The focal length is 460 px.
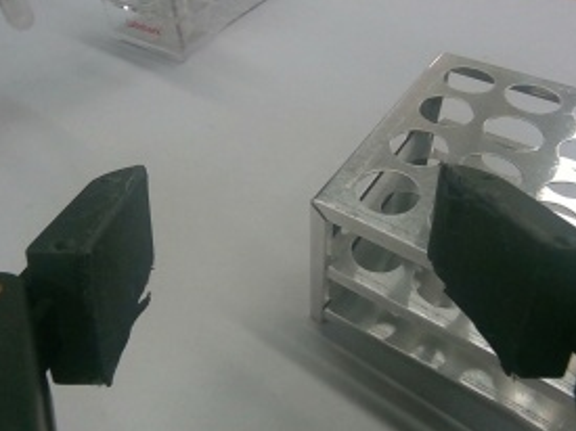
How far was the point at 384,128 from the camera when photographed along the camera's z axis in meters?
0.161

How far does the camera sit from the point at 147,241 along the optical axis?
98 mm

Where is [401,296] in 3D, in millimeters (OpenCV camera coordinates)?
(36, 26, 151)

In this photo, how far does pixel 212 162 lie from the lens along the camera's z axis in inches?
10.22

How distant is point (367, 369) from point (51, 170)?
0.205 meters

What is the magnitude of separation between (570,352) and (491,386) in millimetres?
95

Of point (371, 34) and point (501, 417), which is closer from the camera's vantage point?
point (501, 417)

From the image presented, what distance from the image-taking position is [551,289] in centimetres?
7.3

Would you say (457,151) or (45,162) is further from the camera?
(45,162)

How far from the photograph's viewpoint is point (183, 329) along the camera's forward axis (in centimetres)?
19.2

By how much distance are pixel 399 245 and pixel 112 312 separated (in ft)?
0.269

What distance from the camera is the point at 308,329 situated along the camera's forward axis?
0.192 metres

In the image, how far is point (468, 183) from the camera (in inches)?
3.66

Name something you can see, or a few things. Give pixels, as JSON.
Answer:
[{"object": "metal rack", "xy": [417, 243]}]

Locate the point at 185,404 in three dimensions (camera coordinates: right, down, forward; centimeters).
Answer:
(-3.9, 7.2, 17.3)

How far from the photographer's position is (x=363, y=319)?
0.180 m

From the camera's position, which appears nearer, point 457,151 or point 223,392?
point 457,151

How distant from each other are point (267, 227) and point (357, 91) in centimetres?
12.6
